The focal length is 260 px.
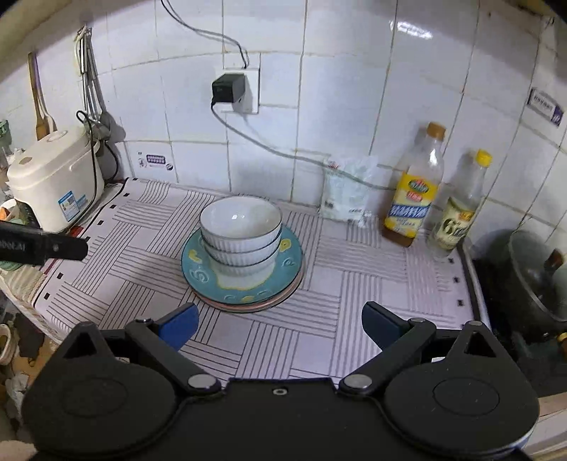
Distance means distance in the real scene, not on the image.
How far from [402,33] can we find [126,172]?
2.417 ft

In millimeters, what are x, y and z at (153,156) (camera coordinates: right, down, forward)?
(-323, -223, 590)

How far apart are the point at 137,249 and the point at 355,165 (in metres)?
0.46

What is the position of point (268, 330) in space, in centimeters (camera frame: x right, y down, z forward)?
(-1.9, 12.7, 37.7)

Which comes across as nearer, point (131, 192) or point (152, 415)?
point (152, 415)

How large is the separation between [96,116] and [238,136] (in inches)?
16.14

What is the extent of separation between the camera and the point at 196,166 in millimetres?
588

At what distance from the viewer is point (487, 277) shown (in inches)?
18.29

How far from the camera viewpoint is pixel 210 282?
1.319 feet

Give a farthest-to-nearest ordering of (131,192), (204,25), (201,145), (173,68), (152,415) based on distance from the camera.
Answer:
(131,192) > (201,145) > (173,68) > (204,25) > (152,415)

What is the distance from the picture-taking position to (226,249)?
0.34 meters

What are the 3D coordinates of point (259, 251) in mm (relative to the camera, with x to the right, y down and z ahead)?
(-29, 9, 357)

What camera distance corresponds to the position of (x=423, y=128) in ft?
1.35

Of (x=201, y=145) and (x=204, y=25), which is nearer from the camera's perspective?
(x=204, y=25)

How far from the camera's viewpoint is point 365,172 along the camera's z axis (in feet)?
1.56

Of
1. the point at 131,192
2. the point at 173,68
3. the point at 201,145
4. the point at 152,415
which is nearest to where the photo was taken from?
the point at 152,415

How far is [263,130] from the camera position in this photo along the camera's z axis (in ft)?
1.63

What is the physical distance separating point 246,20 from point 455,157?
1.558 feet

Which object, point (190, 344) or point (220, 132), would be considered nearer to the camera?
point (190, 344)

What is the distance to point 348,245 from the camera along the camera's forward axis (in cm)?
50.9

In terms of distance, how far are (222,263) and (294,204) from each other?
27.6 cm

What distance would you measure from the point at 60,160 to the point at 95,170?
11.8 cm

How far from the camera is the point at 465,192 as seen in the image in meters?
0.40
